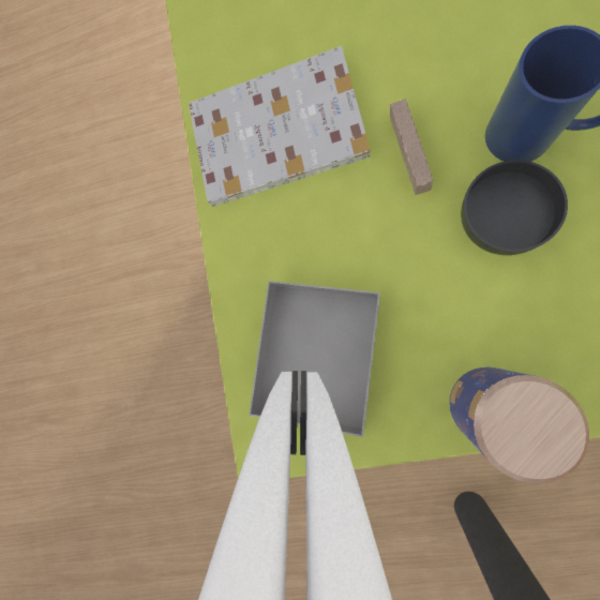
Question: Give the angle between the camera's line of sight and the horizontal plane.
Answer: 76°

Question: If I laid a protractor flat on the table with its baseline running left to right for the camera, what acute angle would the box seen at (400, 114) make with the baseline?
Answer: 76°

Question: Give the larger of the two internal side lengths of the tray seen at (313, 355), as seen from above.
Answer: 13.7 cm

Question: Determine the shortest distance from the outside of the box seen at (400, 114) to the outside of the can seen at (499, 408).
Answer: 19.0 cm

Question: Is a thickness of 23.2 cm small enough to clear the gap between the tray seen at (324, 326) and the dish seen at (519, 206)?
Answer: no

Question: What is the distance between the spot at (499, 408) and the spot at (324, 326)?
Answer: 19.0 cm

